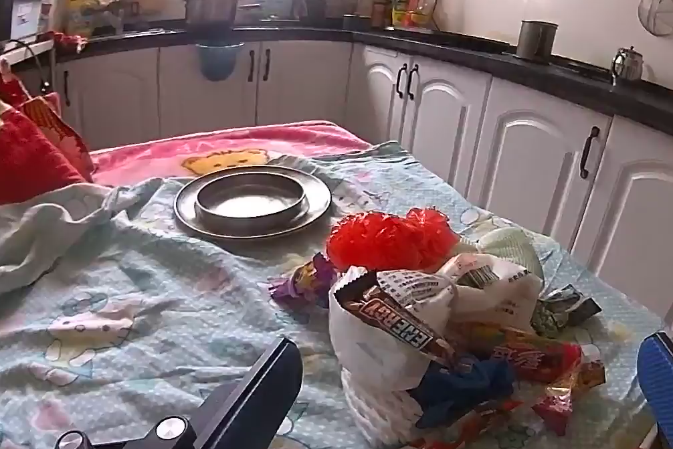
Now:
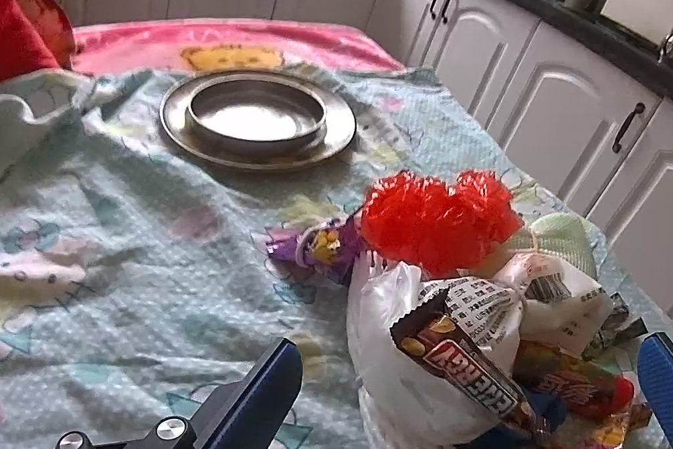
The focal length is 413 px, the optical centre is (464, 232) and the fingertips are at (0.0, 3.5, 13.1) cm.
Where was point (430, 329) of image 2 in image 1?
[364, 296]
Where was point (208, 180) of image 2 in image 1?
[219, 250]
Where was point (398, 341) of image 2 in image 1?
[344, 306]
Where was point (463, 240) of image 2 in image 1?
[401, 249]
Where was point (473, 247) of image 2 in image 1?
[411, 254]
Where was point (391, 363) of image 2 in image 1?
[350, 333]
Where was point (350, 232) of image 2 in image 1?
[322, 261]
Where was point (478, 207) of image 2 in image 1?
[412, 226]
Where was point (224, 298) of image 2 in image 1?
[240, 327]
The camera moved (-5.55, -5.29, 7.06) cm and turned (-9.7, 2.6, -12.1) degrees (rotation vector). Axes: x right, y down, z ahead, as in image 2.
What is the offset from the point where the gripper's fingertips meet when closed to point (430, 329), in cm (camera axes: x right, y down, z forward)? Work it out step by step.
Match in image 1: (364, 296)
Lens distortion: small
Corrected for the turn = (364, 296) rotated by (9.7, -2.6, 12.1) degrees = (341, 202)
Parallax in y = 202 - 329 = -127 px
Pixels from centre = 202 - 232 = -30 px
Depth = (focal length * move down - pixels from centre * move ahead) / parallax = (413 * (-5.29) - (-30) * 7.06) / (-127) = (-2184.77 - (-211.8)) / (-127) = -1972.97 / (-127) = 15.5 cm
Right of the camera = (x - centre x) * depth / focal length = (430 - 464) * 15.5 / 413 = -1.3 cm
Down from the camera = (y - centre y) * depth / focal length = (329 - 232) * 15.5 / 413 = 3.6 cm
Offset = (right, down, depth) - fingertips = (-1.3, 3.6, 15.5) - (0.0, 3.5, 13.1) = (-1.3, 0.1, 2.4) cm
Would the fingertips close on that exact spot? no
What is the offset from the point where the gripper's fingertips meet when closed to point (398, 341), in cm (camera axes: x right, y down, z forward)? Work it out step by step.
Match in image 1: (344, 306)
Lens distortion: small
Corrected for the turn = (344, 306) rotated by (9.7, -2.6, 12.1) degrees = (319, 208)
Parallax in y = 208 - 341 = -133 px
Pixels from centre = 208 - 232 = -24 px
Depth = (focal length * move down - pixels from centre * move ahead) / parallax = (413 * (-5.29) - (-24) * 7.06) / (-133) = (-2184.77 - (-169.44)) / (-133) = -2015.33 / (-133) = 15.2 cm
Right of the camera = (x - centre x) * depth / focal length = (398 - 464) * 15.2 / 413 = -2.4 cm
Down from the camera = (y - centre y) * depth / focal length = (341 - 232) * 15.2 / 413 = 4.0 cm
Offset = (right, down, depth) - fingertips = (-2.4, 4.0, 15.2) - (0.0, 3.5, 13.1) = (-2.4, 0.5, 2.1) cm
Would the fingertips close on that exact spot? no
